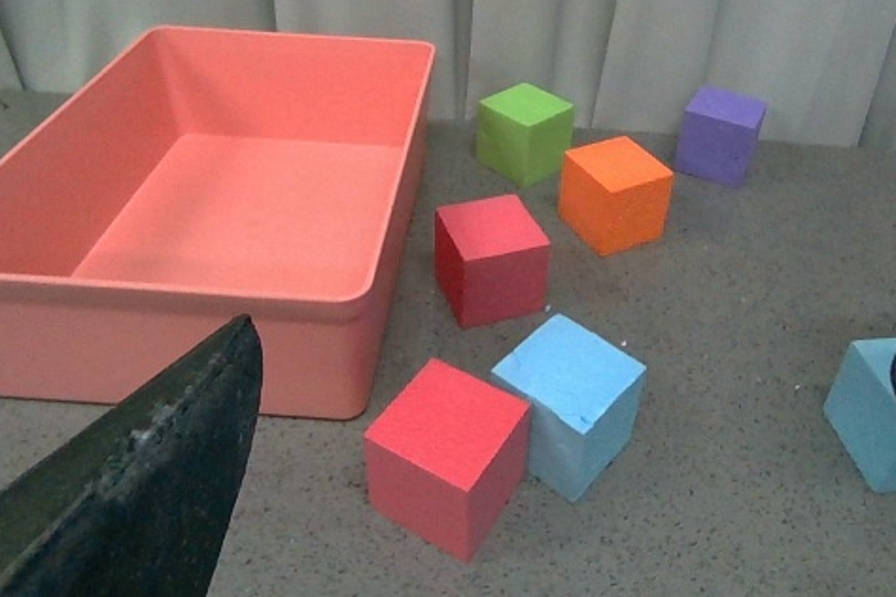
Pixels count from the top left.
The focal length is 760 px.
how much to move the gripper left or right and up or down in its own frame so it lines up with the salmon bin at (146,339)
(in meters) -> Move the gripper 0.194 m to the left and 0.186 m down.
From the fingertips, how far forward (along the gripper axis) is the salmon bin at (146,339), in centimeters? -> Around 22.4 cm to go.
